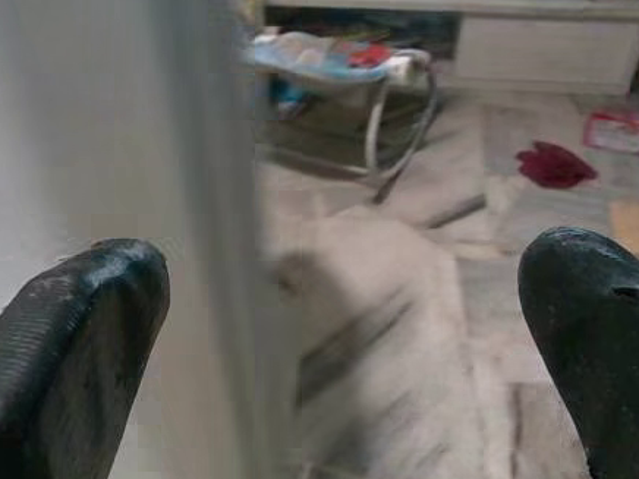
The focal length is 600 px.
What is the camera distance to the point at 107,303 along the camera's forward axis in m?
0.076

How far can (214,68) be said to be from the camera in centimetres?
25.1

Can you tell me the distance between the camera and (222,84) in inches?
10.09

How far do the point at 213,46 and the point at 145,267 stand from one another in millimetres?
176

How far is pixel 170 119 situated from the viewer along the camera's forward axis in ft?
0.792

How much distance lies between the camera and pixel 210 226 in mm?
284

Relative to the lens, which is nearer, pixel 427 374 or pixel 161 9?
pixel 161 9

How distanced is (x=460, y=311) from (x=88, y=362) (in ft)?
3.841

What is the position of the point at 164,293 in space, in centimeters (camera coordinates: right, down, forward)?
(-2.6, 0.9, 10.2)

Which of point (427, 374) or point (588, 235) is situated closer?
point (588, 235)

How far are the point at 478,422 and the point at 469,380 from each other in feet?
0.288

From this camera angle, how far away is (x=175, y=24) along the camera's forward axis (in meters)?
0.224

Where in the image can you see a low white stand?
(535, 32)

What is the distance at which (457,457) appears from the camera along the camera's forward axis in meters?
0.945

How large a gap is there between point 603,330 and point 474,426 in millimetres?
980

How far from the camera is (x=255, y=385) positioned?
37.6 centimetres

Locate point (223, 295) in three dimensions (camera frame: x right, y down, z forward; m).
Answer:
(-0.050, 0.029, 0.309)

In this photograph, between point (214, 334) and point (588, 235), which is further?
point (214, 334)
